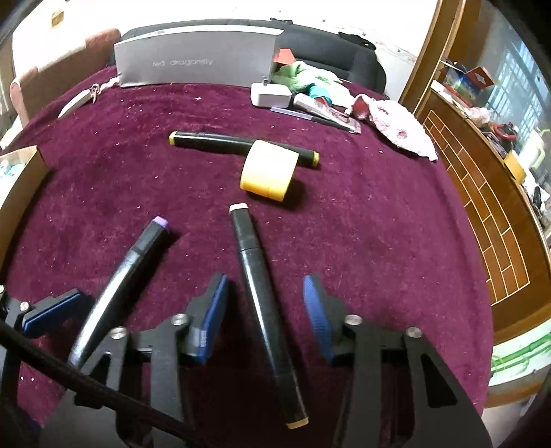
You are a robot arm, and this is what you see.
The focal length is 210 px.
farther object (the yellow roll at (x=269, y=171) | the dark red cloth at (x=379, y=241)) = the dark red cloth
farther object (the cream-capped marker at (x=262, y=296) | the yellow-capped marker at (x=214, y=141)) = the yellow-capped marker
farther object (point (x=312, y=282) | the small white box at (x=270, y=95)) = the small white box at (x=270, y=95)
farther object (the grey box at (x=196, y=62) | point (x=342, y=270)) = the grey box at (x=196, y=62)
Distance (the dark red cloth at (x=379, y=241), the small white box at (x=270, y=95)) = 21.2 cm
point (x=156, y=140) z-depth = 18.7 cm
